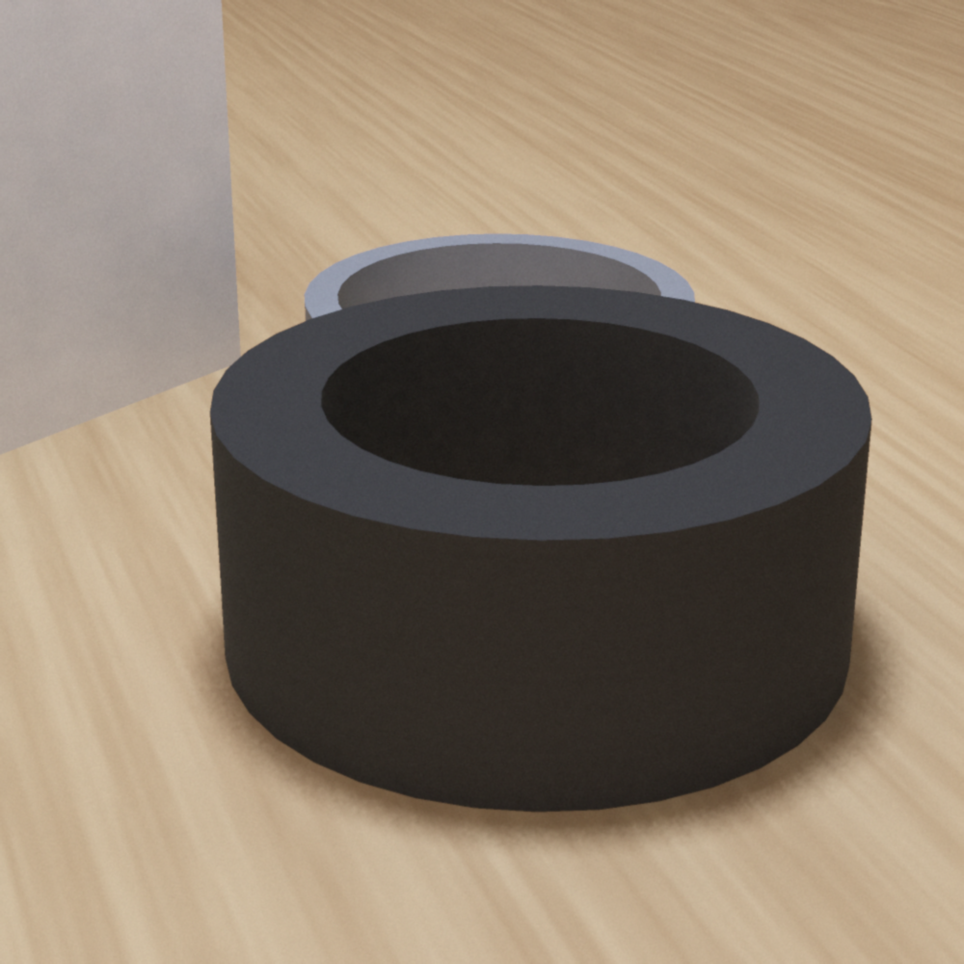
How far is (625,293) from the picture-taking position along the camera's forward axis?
0.39 meters

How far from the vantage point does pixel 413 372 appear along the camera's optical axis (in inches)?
14.65

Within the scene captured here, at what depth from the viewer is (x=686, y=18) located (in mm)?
859

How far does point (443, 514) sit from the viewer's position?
29.8 cm

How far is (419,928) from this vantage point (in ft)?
0.93

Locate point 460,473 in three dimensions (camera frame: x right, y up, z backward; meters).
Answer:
(-0.004, 0.002, -0.386)

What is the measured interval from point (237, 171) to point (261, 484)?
0.35 m

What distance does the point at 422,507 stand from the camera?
0.30 meters

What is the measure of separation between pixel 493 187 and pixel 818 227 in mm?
106

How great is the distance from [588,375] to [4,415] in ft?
0.45

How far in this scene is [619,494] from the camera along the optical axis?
0.30 metres

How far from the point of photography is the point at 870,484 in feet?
1.38

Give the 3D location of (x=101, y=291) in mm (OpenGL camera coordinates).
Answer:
(-86, 43, -445)

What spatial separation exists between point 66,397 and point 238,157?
22.8 cm

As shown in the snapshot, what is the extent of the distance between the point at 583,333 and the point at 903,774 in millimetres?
107

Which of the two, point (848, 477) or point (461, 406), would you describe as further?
point (461, 406)

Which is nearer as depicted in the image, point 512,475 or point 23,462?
point 512,475

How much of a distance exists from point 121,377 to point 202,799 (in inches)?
6.57

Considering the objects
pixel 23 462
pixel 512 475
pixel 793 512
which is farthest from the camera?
pixel 23 462

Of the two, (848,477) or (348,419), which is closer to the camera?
(848,477)

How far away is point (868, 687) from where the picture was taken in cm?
34.5

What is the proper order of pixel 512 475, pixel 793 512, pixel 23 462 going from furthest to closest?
pixel 23 462, pixel 512 475, pixel 793 512

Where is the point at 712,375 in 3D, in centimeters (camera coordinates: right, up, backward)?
(4.2, 2.0, -36.1)
